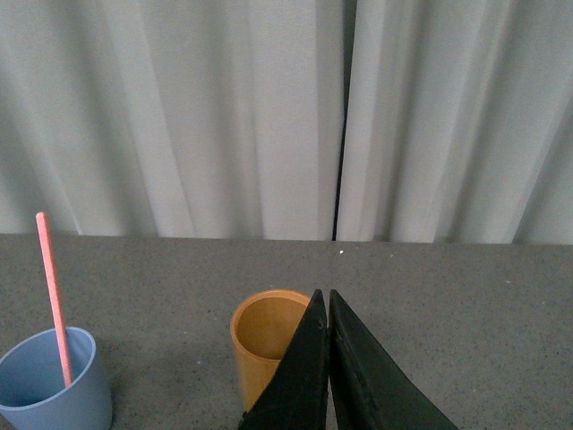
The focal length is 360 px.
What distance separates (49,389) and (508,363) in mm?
478

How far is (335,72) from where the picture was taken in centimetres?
47.5

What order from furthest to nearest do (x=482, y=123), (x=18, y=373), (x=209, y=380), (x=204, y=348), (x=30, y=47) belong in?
(x=482, y=123), (x=30, y=47), (x=204, y=348), (x=209, y=380), (x=18, y=373)

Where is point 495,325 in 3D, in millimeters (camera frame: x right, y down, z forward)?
(265, 135, 449)

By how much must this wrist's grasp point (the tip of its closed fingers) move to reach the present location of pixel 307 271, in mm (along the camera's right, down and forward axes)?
(23, 57, 443)

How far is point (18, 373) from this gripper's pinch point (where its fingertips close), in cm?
32.9

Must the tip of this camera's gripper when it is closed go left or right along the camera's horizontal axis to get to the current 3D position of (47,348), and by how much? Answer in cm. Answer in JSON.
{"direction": "left", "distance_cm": 22.4}

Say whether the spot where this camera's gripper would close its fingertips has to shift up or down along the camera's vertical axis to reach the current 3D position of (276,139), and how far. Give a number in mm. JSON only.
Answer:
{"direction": "up", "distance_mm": 140}

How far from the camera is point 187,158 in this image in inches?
21.30

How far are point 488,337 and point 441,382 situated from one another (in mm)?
99

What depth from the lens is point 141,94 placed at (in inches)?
19.45

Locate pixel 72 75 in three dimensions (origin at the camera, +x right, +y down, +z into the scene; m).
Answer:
(-0.302, -0.203, 0.498)

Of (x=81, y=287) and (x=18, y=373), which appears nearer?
(x=18, y=373)

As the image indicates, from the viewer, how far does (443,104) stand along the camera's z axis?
0.48 meters

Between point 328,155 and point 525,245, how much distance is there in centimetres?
37.2

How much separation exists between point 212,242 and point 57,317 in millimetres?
317

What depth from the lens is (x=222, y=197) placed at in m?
0.59

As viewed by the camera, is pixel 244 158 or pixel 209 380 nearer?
pixel 209 380

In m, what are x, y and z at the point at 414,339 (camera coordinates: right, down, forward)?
(0.154, 0.147, 0.432)

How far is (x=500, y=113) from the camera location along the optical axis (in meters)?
0.51

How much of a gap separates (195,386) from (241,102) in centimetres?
38.7

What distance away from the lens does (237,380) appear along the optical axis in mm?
388

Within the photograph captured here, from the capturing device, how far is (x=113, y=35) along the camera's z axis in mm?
465

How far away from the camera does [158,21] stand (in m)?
0.44

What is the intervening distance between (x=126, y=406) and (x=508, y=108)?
0.61m

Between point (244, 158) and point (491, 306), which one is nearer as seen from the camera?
point (491, 306)

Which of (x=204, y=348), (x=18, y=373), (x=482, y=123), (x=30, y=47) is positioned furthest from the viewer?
(x=482, y=123)
